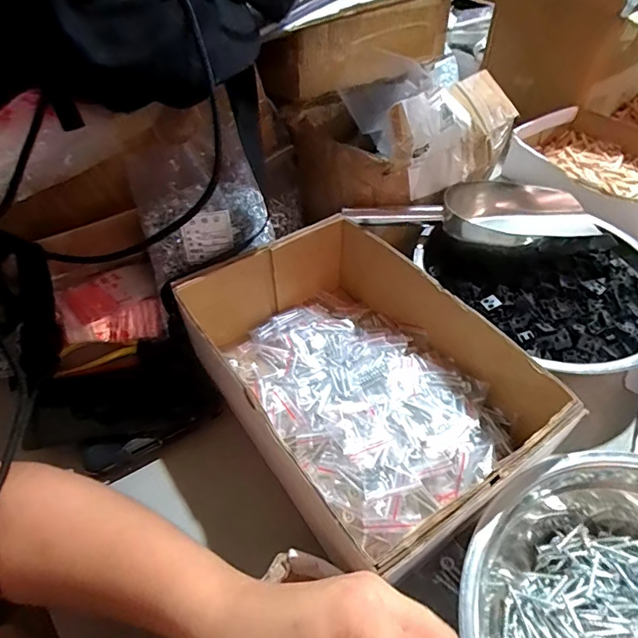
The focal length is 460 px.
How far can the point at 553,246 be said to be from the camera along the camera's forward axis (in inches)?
17.80

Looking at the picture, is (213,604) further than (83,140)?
No

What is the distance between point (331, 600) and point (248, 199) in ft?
1.186

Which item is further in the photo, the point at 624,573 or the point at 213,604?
the point at 624,573

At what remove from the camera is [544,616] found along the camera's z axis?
321 mm

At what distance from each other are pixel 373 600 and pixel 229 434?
9.20 inches

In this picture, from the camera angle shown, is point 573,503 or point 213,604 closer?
point 213,604

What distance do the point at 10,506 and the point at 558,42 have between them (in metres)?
0.888

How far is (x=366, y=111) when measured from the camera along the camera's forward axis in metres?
0.497

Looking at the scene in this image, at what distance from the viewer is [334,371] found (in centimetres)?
40.9

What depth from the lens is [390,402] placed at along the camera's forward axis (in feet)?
1.245

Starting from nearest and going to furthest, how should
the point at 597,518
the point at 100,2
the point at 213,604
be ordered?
the point at 213,604
the point at 100,2
the point at 597,518

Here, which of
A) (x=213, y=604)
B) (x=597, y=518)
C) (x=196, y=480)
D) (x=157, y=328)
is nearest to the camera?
(x=213, y=604)

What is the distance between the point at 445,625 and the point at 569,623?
0.506 ft

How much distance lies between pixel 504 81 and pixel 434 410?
68.8cm

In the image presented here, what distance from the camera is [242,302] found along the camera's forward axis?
46.5 cm

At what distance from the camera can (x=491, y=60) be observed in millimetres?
800

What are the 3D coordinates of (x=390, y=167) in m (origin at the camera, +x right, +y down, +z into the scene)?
(0.071, -0.152, 0.462)

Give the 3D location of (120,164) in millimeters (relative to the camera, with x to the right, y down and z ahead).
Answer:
(-184, -143, 427)

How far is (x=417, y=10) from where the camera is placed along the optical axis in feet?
1.938

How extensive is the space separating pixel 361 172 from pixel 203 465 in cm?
32.3

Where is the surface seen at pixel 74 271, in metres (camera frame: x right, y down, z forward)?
(-0.243, -0.047, 0.458)

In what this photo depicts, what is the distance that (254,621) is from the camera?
0.734 feet
